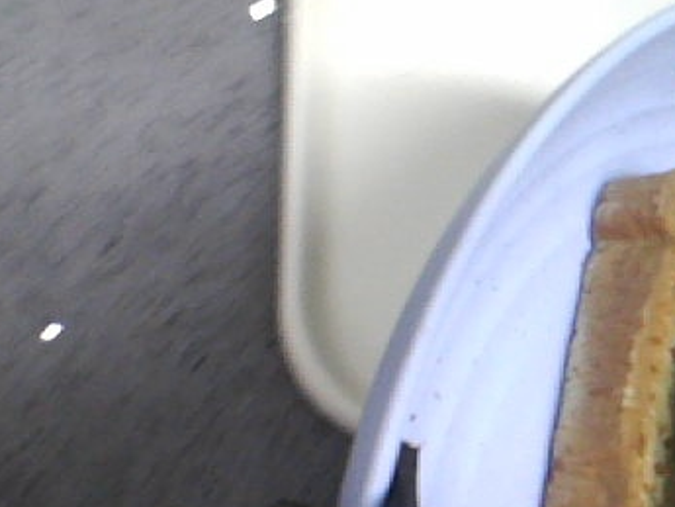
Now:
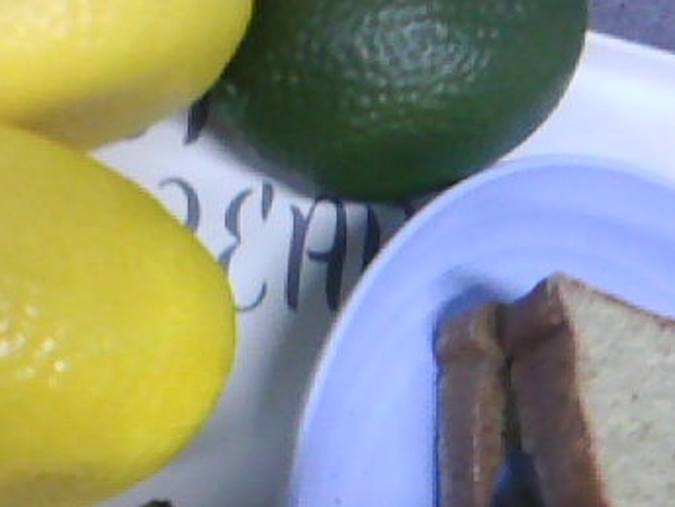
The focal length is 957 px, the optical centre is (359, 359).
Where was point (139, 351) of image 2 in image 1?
out of view
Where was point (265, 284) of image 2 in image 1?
out of view
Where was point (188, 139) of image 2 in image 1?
out of view
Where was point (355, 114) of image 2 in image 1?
out of view
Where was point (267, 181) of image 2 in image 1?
out of view
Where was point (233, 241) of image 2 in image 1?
out of view
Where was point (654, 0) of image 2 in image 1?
out of view
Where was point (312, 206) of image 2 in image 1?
out of view
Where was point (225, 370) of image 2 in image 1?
out of view
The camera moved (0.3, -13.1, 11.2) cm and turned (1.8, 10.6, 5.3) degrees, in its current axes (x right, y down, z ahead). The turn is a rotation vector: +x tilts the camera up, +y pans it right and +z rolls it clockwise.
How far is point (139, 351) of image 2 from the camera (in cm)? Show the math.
In image 1: out of view, so can't triangulate
Depth by eye ≈ 14.5 cm
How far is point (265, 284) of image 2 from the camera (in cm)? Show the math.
In image 1: out of view, so can't triangulate
Depth by eye ≈ 22.1 cm
